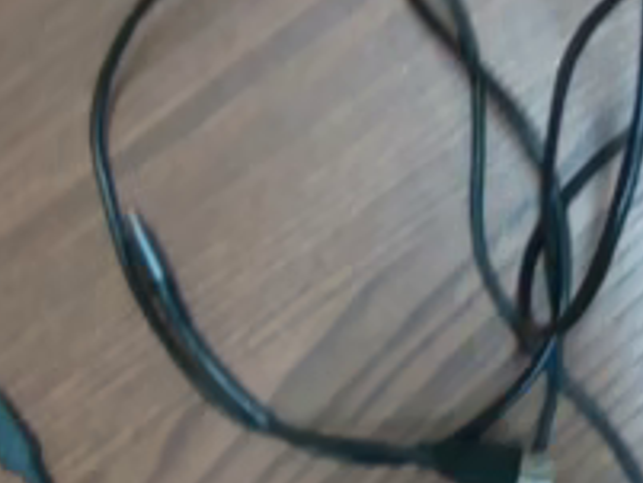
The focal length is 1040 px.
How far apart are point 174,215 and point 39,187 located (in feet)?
0.17

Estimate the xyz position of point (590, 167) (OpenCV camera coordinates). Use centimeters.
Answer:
(9.6, -2.7, 36.4)

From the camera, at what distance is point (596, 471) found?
13.97 inches

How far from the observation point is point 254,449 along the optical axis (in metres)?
0.39

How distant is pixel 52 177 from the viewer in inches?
16.41

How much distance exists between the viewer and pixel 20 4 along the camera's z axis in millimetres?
425

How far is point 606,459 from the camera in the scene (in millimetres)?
354

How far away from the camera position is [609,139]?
363 mm

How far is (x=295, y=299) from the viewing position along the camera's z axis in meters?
0.39

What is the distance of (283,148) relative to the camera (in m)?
0.40

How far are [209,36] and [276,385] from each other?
5.10 inches

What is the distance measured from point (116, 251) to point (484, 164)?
5.47 inches

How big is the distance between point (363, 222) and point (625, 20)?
11.9 centimetres

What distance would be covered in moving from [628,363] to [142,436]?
180 mm

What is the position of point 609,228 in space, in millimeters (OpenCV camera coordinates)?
(102, -5, 360)

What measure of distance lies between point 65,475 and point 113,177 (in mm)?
111

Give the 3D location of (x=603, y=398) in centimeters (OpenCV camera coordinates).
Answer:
(9.9, 5.5, 35.6)

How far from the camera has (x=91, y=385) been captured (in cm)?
40.7
